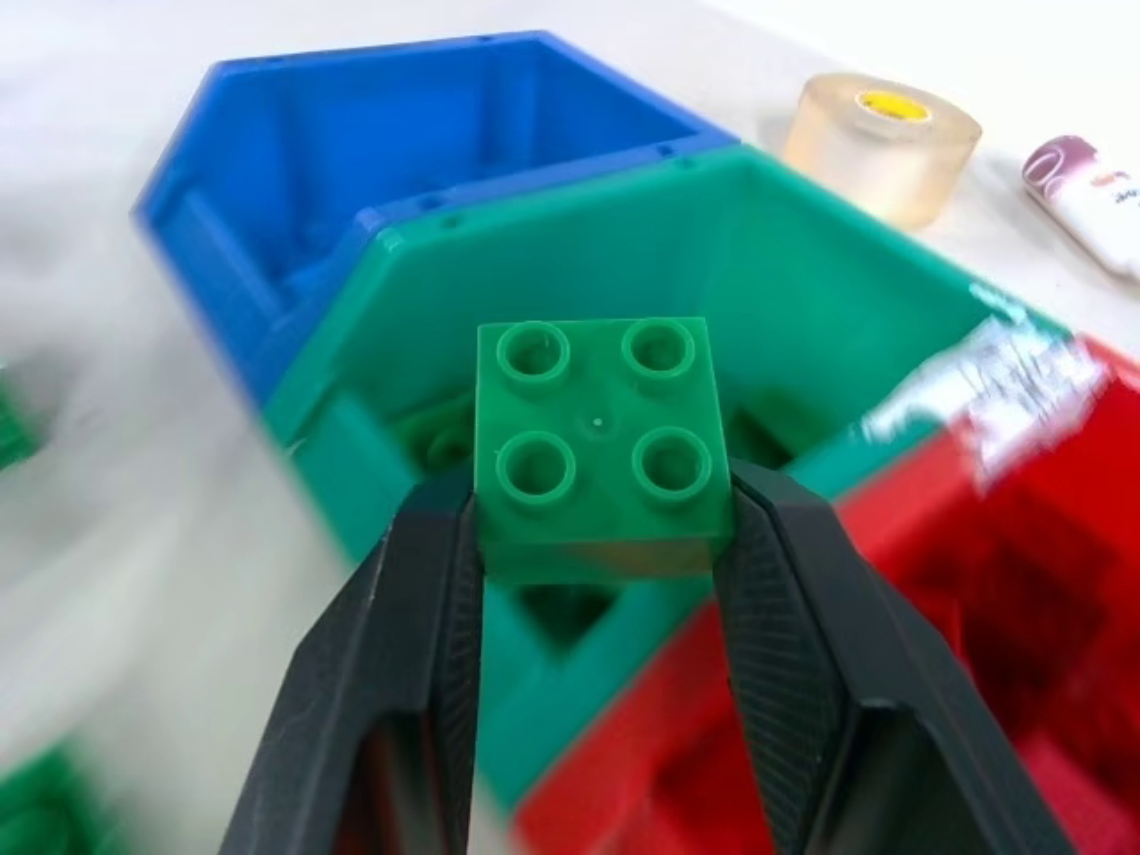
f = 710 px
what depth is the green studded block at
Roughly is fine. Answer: 9 centimetres or so.
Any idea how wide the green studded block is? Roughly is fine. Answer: roughly 3 centimetres
